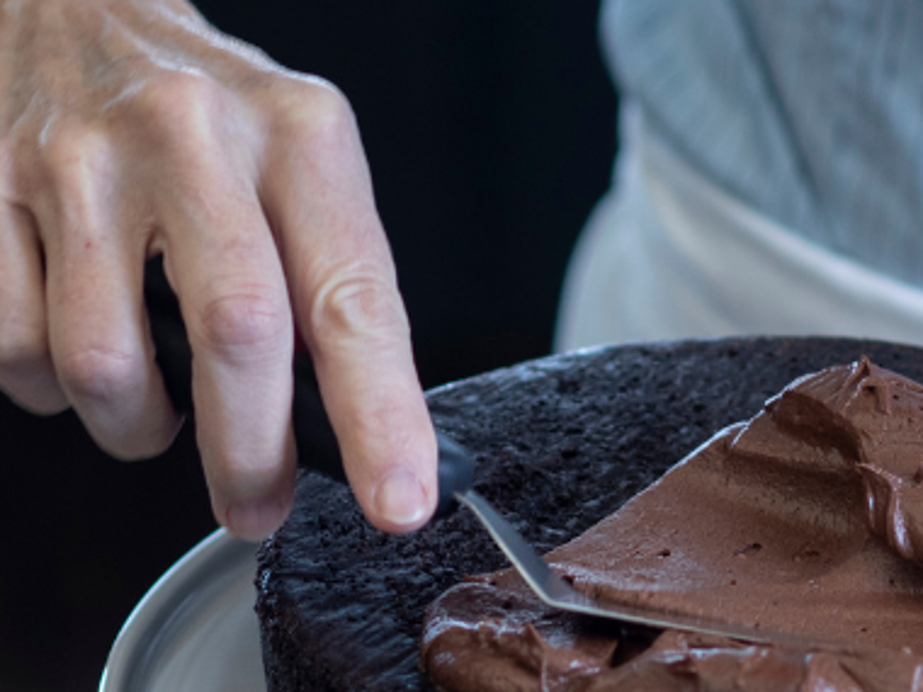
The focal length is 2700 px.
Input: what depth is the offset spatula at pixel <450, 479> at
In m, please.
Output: 0.574 m
